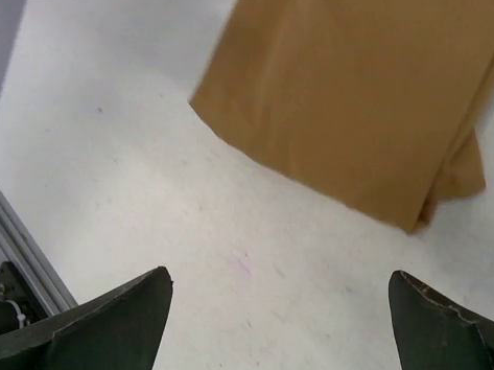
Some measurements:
Measure the gap from the fingertips to the cloth seen at (352, 85). (Unit: centimetres) Leave out the unit. -> 15.4
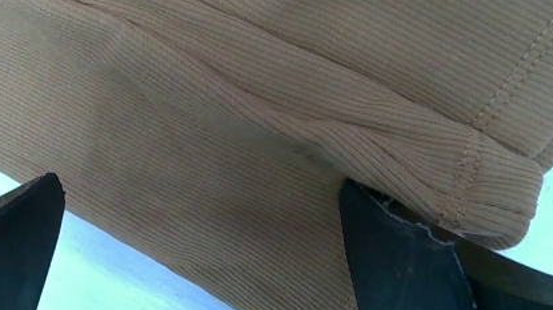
Measure the gap from the fingertips to the cloth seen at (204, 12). (Unit: centimetres) Leave out the unit. -> 5.0
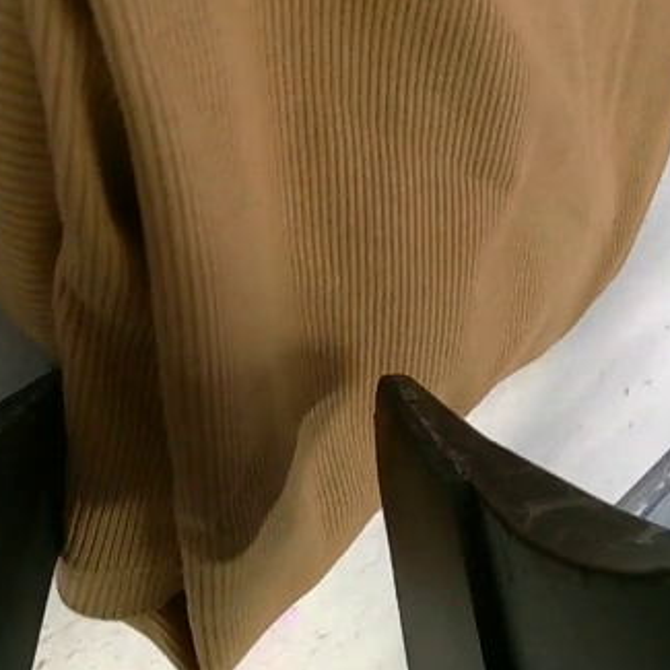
Measure the gap from the fingertips to the ribbed cloth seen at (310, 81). (Unit: centimetres) Leave out the unit. -> 6.0
